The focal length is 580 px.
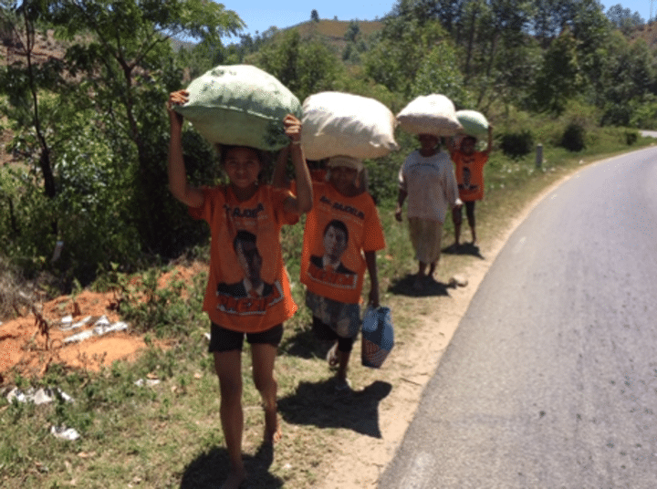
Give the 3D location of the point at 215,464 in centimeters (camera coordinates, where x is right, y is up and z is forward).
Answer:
(-62, -122, 321)

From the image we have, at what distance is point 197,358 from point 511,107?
1138 inches

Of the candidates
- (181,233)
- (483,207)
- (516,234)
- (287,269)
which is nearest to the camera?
(287,269)

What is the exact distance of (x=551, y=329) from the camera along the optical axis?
547 cm

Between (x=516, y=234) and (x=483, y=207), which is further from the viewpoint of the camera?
(x=483, y=207)

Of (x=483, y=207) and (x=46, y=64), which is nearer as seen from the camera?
(x=46, y=64)

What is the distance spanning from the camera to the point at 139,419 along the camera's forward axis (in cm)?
358

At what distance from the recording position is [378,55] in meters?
25.5

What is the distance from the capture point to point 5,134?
23.9 m

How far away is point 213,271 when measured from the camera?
10.0 feet

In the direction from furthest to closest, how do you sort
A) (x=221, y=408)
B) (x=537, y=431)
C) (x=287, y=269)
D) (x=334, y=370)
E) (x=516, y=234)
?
(x=516, y=234) → (x=287, y=269) → (x=334, y=370) → (x=537, y=431) → (x=221, y=408)

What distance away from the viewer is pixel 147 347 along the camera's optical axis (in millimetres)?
4738

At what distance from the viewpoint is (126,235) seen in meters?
7.79

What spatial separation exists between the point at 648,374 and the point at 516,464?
5.94ft

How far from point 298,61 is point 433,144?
10408 mm

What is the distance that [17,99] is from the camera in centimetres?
772

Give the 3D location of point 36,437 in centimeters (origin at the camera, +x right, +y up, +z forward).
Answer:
(-167, -111, 333)

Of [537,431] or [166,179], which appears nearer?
[537,431]

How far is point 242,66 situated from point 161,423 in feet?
7.19

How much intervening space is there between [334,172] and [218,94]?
149 cm

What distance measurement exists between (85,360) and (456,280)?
14.2 ft

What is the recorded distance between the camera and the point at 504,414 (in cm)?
392

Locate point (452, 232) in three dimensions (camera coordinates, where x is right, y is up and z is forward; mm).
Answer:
(2028, 202, 9523)
